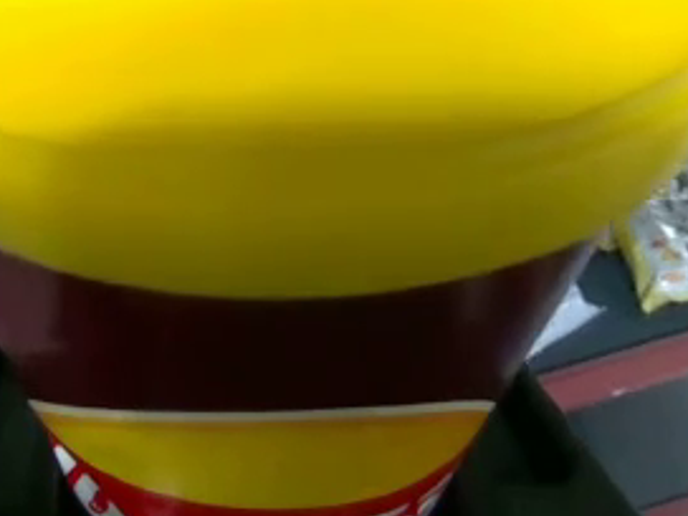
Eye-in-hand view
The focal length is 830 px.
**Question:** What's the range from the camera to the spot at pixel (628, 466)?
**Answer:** 1.168 m

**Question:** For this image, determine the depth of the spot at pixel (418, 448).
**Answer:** 0.066 m

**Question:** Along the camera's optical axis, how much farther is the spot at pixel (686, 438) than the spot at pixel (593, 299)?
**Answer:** 0.390 m

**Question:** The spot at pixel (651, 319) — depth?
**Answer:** 0.824 m

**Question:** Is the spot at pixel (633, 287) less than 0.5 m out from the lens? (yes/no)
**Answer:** No

